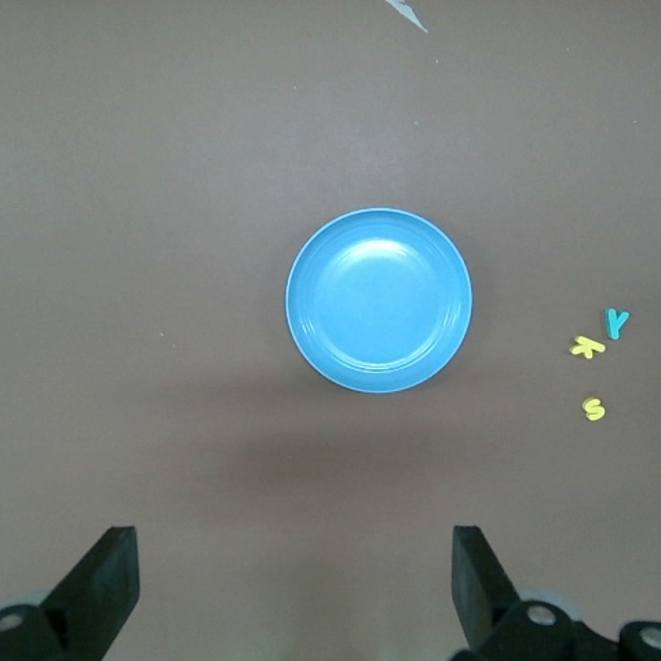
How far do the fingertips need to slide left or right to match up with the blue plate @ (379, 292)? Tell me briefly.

Taken left-right from the claw, the blue plate @ (379, 292) is located 6.3 cm right.

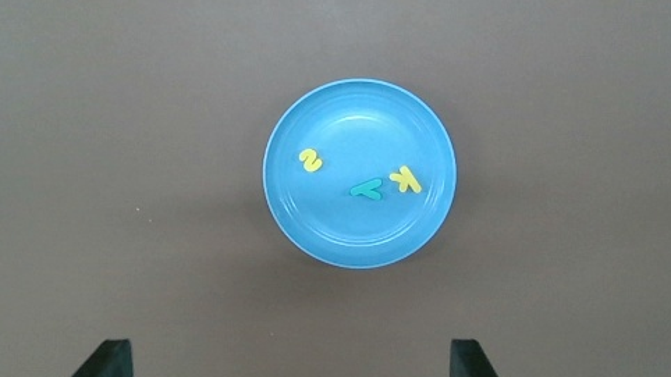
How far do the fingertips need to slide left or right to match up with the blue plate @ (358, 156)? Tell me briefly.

Taken left-right from the claw, the blue plate @ (358, 156) is located 4.2 cm right.

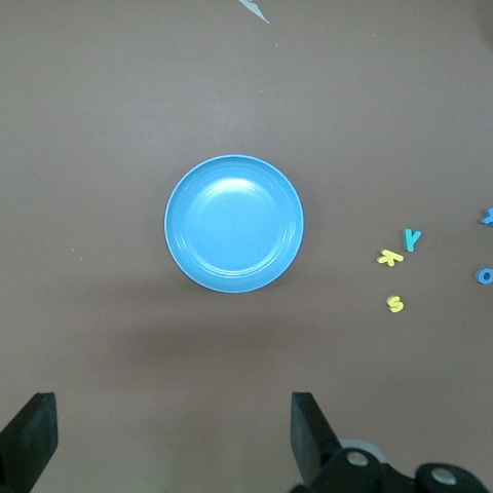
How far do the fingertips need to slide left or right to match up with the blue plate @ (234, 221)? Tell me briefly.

Taken left-right from the claw, the blue plate @ (234, 221) is located 6.0 cm right.

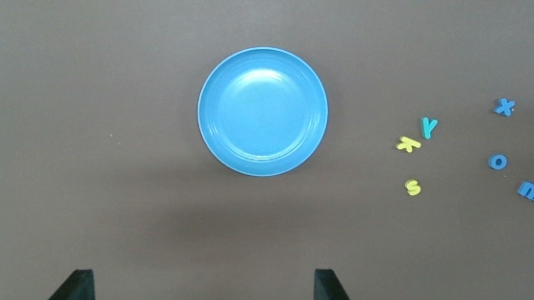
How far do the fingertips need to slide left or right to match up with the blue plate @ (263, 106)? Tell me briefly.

Taken left-right from the claw, the blue plate @ (263, 106) is located 6.3 cm right.

